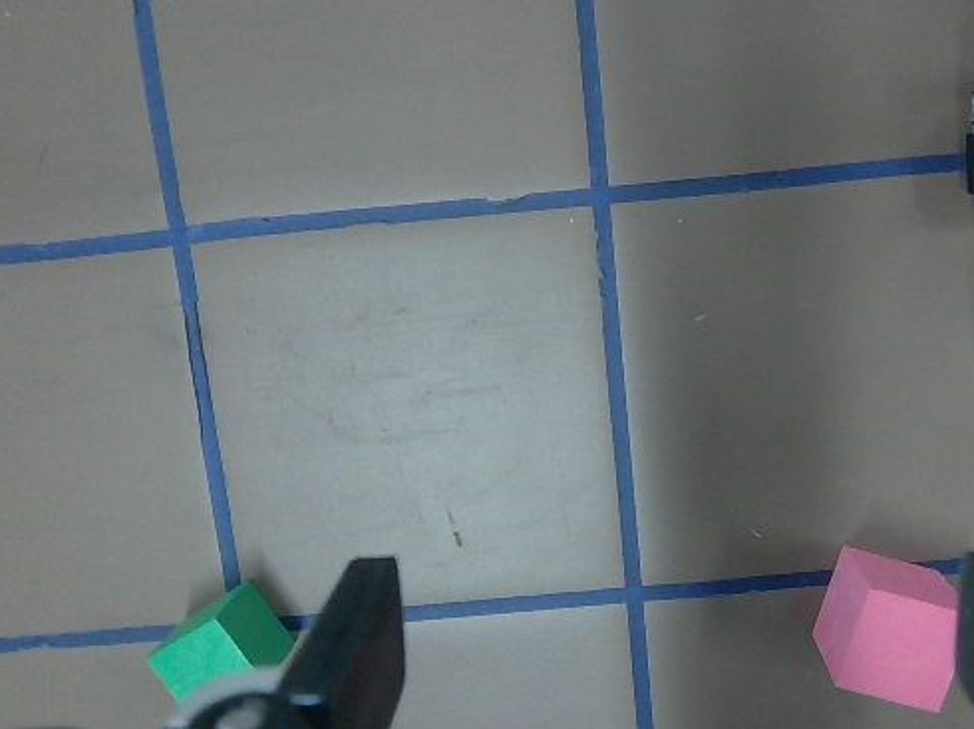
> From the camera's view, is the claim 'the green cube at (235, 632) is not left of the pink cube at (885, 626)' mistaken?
yes
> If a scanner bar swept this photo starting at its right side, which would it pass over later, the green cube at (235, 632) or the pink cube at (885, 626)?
the green cube
